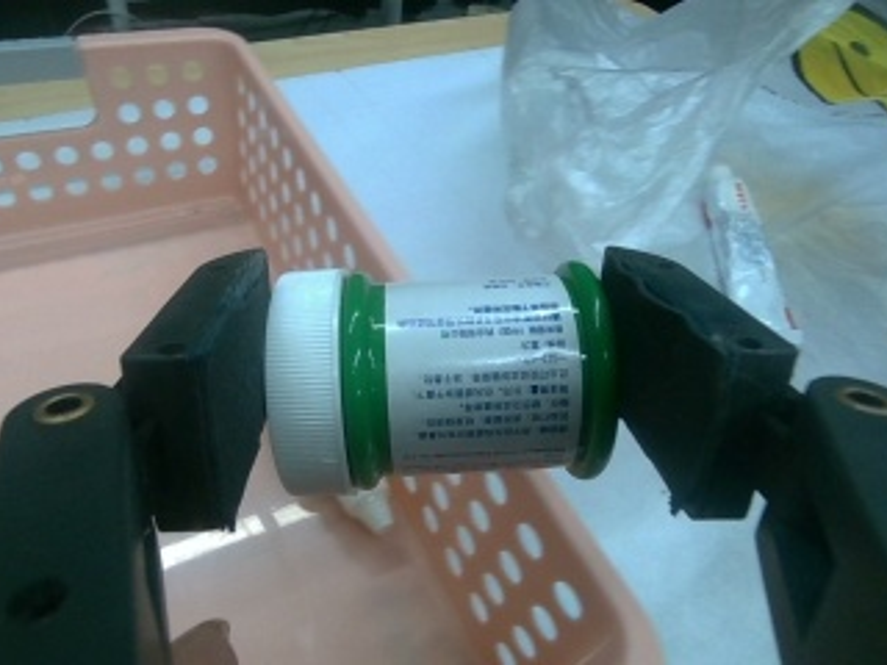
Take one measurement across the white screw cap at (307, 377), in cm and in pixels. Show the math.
Real span ≈ 3.4 cm
Edges: (303, 274), (312, 492)
Apparent span = √((312 − 303)² + (492 − 274)²) = 218 px
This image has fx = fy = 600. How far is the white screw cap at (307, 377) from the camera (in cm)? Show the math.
Distance = focal length × real span ÷ apparent span = 600 × 3.4 ÷ 218 = 9.4 cm
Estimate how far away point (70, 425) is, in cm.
6.8
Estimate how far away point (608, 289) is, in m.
0.10
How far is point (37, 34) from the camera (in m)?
1.47
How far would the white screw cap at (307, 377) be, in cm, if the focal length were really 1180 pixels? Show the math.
Distance = focal length × real span ÷ apparent span = 1180 × 3.4 ÷ 218 = 18.4 cm
